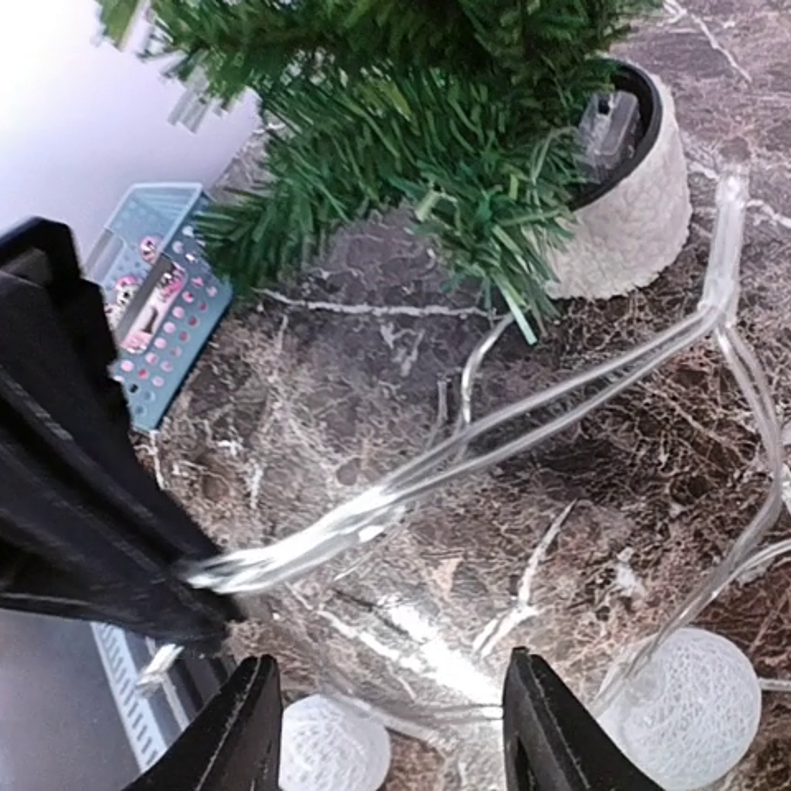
> Suppose the lens faces north horizontally: is the white ball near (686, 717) more to the west or east of the image centre?
[A] west
[B] east
B
> Dragging the white ball to the right in the image: toward the centre or away from the centre?
[A] toward the centre
[B] away from the centre
B
> To push the pot near (630, 223) off the nearer of the photo's left and right edges, which side of it do I poke, left or right?
[A] left
[B] right
A
